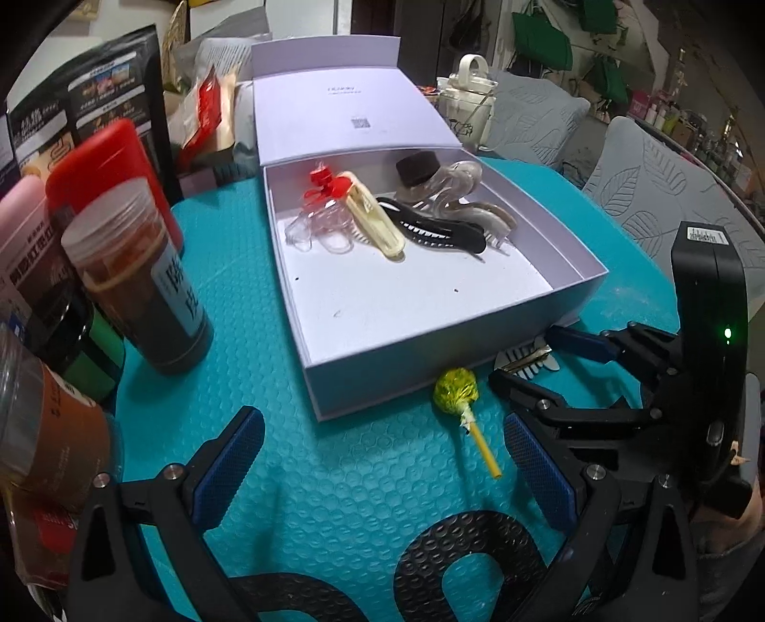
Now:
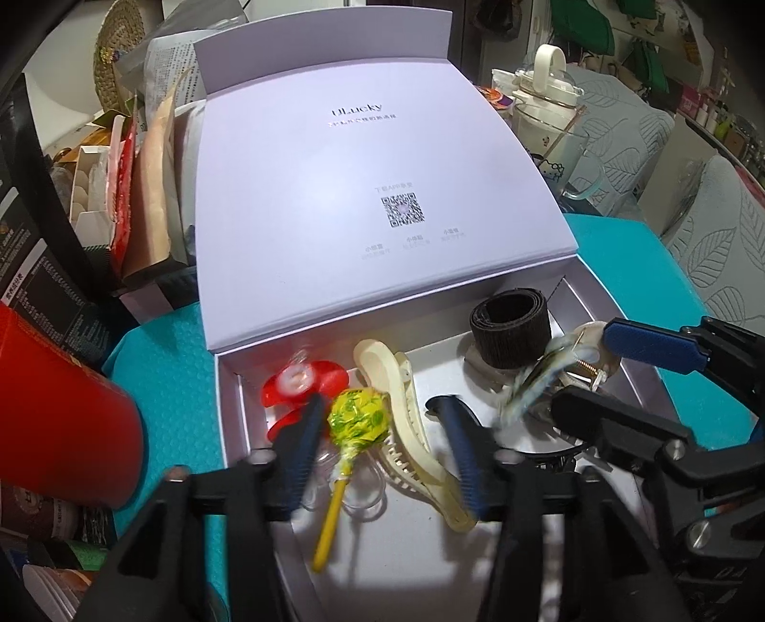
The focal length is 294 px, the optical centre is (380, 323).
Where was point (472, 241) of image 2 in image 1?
[394, 135]
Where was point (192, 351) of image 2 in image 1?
[231, 204]
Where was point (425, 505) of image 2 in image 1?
[373, 248]
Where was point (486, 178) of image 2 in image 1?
[406, 115]
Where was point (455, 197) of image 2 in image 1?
[387, 121]
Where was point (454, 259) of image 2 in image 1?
[384, 140]
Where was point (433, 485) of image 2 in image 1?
[374, 221]
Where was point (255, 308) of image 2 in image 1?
[288, 151]
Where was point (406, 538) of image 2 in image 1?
[360, 264]
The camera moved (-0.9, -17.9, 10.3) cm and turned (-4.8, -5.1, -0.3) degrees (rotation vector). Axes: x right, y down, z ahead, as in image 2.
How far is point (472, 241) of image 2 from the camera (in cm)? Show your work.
Match in image 1: (394, 135)
Lens distortion: too large to triangulate
Depth by eye ≈ 14.4 cm
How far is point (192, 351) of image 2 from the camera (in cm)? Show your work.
Match in image 1: (231, 204)
Lens distortion: too large to triangulate
Depth by eye ≈ 17.7 cm
